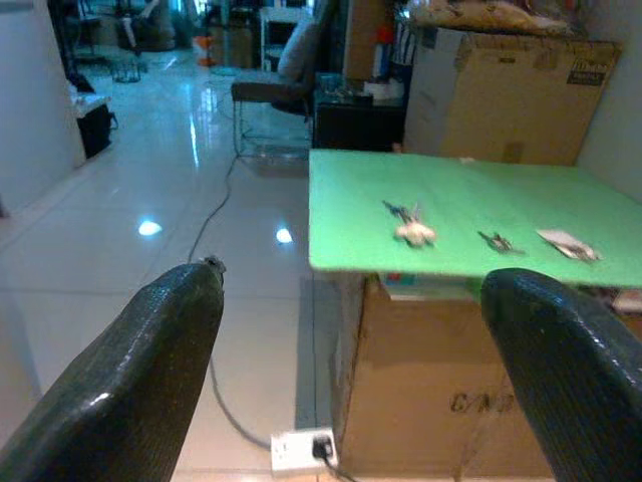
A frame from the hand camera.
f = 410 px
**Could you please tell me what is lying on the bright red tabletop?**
The tabletop is actually green rather than red, and a few small items are lying on it, including a pale one with dark parts attached.

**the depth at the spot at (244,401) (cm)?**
96.7 centimeters

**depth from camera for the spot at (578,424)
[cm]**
6.8 centimeters

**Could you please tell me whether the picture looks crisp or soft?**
The picture looks rather soft and blurry, with little fine detail visible.

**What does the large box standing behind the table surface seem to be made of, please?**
It seems to be made of brown cardboard.

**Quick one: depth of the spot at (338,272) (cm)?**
49.6 centimeters

